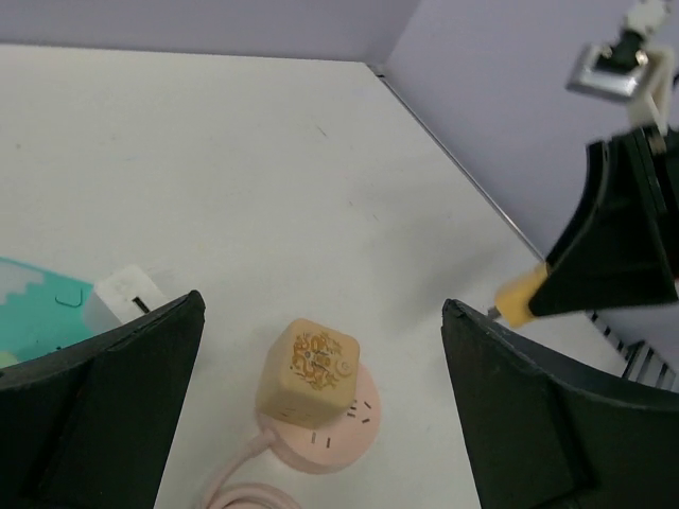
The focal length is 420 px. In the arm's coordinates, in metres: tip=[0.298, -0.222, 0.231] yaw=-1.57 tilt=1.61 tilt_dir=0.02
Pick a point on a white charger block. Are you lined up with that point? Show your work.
White charger block: at (125, 296)
Going straight down, the gripper lands at: (202, 464)
Error right in the picture ≈ -0.078 m
Error up in the picture ≈ 0.062 m
Picture right, in the arm's axes = (cos(yaw), sin(yaw)) = (cos(-1.57), sin(-1.57)) = (0.001, -1.000)
Picture up, in the arm's axes = (-sin(yaw), cos(yaw)) = (1.000, 0.001)
Move = error right × picture right + error up × picture up = -0.078 × (0.001, -1.000) + 0.062 × (1.000, 0.001) = (0.062, 0.078) m
Target = tip + move = (0.298, -0.222) + (0.062, 0.078) = (0.360, -0.144) m
Length of the move = √(0.062² + 0.078²) = 0.100 m
Lined up (within 0.02 m)? 0.100 ≥ 0.02, so no
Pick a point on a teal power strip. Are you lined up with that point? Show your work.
Teal power strip: at (40, 301)
Going straight down, the gripper lands at: (202, 464)
Error right in the picture ≈ -0.131 m
Error up in the picture ≈ 0.071 m
Picture right, in the arm's axes = (cos(yaw), sin(yaw)) = (cos(-1.57), sin(-1.57)) = (0.001, -1.000)
Picture up, in the arm's axes = (-sin(yaw), cos(yaw)) = (1.000, 0.001)
Move = error right × picture right + error up × picture up = -0.131 × (0.001, -1.000) + 0.071 × (1.000, 0.001) = (0.071, 0.131) m
Target = tip + move = (0.298, -0.222) + (0.071, 0.131) = (0.369, -0.091) m
Length of the move = √(0.071² + 0.131²) = 0.149 m
Lined up (within 0.02 m)? 0.149 ≥ 0.02, so no
